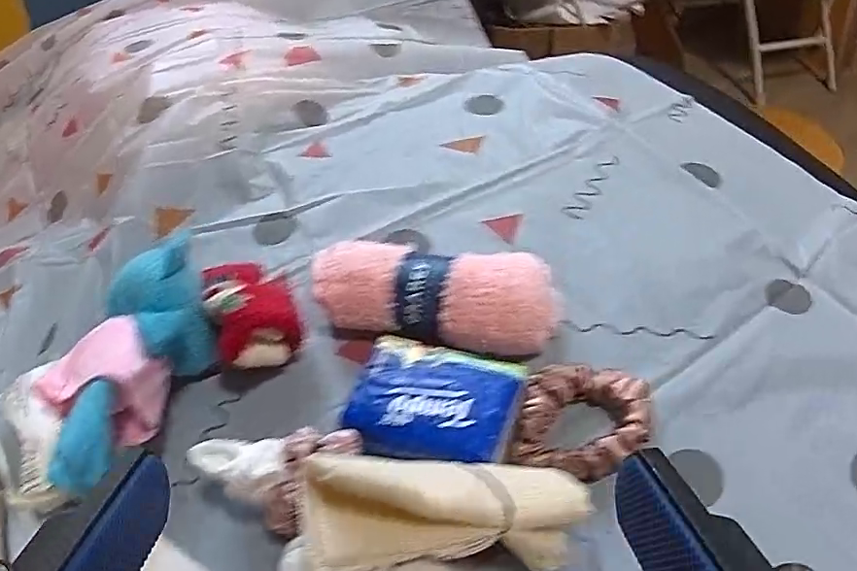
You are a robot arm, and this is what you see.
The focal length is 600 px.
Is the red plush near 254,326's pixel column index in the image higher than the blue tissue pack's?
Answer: No
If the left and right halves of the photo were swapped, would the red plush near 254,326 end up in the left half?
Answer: No
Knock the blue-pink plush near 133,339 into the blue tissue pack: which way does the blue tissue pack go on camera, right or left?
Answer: Right
